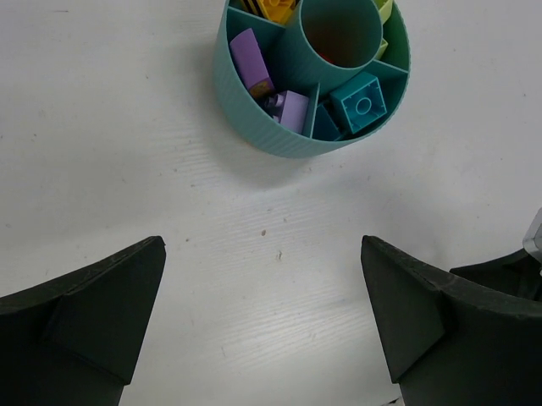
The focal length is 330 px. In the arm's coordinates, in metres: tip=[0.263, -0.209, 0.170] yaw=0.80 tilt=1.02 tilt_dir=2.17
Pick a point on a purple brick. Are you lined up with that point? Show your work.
Purple brick: pixel (243, 46)
Where the gripper would land if it went straight down: (213, 242)
Error right in the picture: about 0.002 m
Error up in the picture: about 0.122 m
Picture right, in the arm's axes = (cos(yaw), sin(yaw)) = (cos(0.80), sin(0.80)) = (0.697, 0.717)
Picture up, in the arm's axes = (-sin(yaw), cos(yaw)) = (-0.717, 0.697)
Move = error right * picture right + error up * picture up = 0.002 * (0.697, 0.717) + 0.122 * (-0.717, 0.697) = (-0.086, 0.086) m
Target = tip + move = (0.263, -0.209) + (-0.086, 0.086) = (0.177, -0.123) m
Length of the move = sqrt((-0.086)^2 + 0.086^2) = 0.122 m
Lined up (within 0.02 m)? 0.122 >= 0.02, so no
